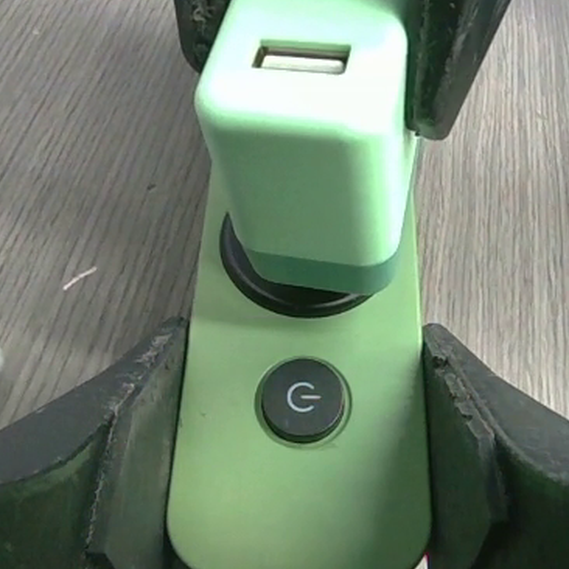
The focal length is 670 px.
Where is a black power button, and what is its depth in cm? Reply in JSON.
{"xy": [303, 394], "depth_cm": 12.1}
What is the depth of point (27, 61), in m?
0.19
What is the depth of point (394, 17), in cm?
8.8
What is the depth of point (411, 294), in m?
0.13
